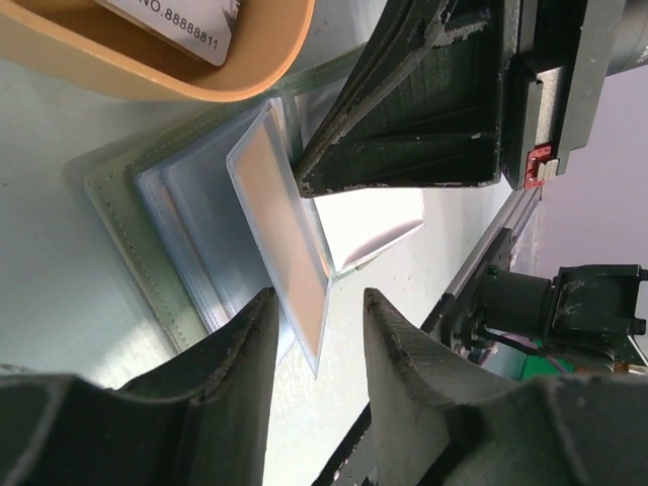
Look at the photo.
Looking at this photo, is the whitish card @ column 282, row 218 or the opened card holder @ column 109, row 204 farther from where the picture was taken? the whitish card
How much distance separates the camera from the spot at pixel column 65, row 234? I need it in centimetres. 11.8cm
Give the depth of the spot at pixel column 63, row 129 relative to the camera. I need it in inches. 4.5in
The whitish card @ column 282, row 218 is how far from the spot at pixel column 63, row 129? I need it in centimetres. 7.9cm
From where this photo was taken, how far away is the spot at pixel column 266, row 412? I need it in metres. 0.113m
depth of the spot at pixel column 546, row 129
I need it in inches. 5.6in
